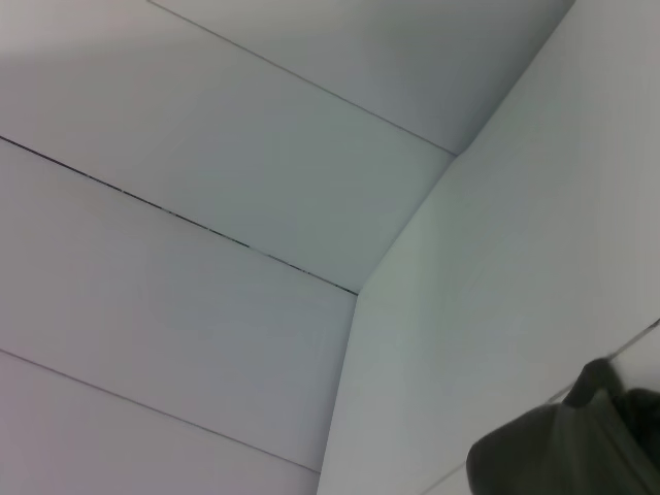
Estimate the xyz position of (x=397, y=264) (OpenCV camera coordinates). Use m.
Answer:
(0.113, 0.027, 1.149)

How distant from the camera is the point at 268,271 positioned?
1.262m

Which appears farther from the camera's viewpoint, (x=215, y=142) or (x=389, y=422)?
(x=215, y=142)

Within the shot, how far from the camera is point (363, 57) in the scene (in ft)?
3.195

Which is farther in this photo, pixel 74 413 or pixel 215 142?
pixel 215 142

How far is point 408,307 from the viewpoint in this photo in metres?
0.974

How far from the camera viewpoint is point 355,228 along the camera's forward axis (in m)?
1.218

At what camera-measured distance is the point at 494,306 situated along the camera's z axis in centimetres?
68.5

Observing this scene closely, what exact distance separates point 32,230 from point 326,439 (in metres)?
0.633

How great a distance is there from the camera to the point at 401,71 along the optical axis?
98.3cm

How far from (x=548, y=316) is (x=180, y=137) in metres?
0.767

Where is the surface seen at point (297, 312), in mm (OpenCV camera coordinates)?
(-77, 126, 1240)

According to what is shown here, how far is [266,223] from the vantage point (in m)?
1.227

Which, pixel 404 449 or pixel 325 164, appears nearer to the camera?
pixel 404 449

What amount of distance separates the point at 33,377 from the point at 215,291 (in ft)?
1.124

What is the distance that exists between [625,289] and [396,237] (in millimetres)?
753

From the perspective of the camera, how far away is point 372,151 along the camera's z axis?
42.99 inches
